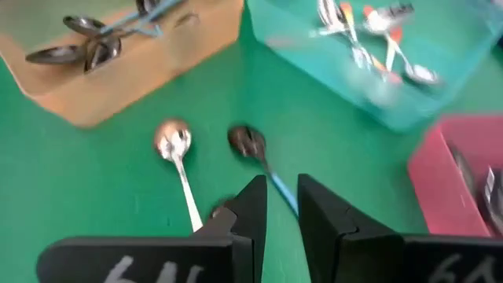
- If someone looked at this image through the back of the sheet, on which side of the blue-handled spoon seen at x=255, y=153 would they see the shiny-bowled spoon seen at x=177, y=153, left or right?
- Right
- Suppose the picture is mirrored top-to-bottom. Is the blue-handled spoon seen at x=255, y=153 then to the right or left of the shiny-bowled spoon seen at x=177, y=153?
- Right
